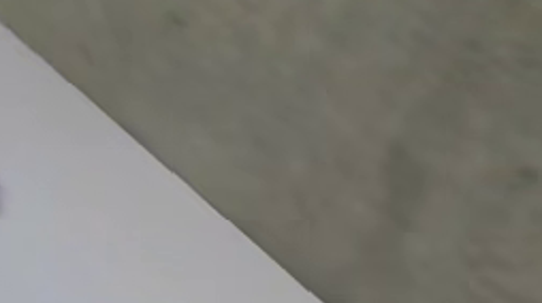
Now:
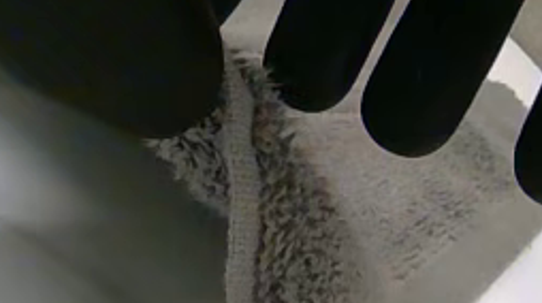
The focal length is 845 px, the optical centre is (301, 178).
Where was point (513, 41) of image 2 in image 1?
out of view
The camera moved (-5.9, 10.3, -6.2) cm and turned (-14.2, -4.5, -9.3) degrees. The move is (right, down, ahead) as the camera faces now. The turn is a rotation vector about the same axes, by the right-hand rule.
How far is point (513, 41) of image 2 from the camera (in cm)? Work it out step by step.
Same point in image 1: out of view, so can't triangulate
Estimated depth ≈ 62.9 cm
